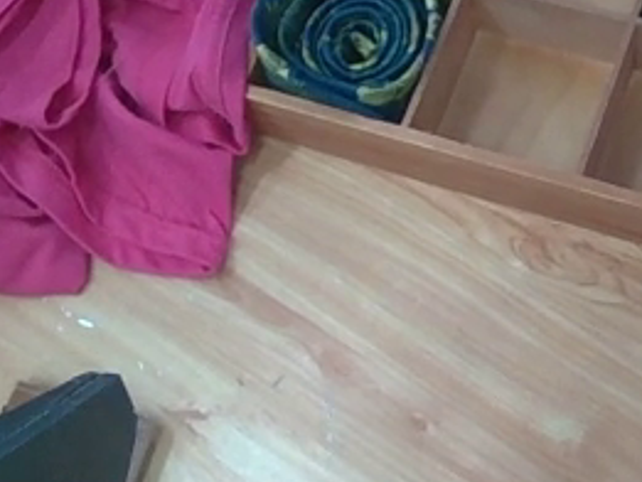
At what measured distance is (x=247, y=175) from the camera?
1.817 feet

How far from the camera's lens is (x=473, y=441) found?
47.8 centimetres

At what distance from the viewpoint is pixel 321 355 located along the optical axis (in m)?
0.511

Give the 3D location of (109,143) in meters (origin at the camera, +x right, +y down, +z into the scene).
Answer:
(-0.103, -0.049, 0.555)

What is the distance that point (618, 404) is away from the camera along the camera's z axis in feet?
1.530

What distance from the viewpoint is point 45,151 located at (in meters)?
0.552

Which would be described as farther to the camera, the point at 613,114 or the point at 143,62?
the point at 143,62

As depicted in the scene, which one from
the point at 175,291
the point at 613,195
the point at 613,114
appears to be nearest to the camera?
the point at 613,195

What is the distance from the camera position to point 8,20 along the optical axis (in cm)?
54.7

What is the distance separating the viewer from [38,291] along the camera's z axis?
21.75 inches

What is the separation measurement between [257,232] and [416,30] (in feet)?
0.422

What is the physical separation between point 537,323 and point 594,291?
0.031m

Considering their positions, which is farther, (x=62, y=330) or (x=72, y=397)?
(x=62, y=330)

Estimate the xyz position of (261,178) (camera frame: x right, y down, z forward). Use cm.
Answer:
(-2.8, -3.2, 55.1)

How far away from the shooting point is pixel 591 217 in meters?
0.481

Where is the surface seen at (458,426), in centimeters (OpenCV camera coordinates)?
(6.4, 8.5, 48.2)

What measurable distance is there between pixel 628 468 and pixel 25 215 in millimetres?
308

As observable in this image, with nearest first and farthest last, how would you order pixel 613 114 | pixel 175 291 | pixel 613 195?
pixel 613 195 → pixel 613 114 → pixel 175 291

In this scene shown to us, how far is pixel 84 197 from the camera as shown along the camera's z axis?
1.825 feet

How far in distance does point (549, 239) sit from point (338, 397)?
4.94 inches

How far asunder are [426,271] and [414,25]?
0.117m

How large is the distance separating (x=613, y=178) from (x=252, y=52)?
18.4cm

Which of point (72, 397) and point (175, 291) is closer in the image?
point (72, 397)
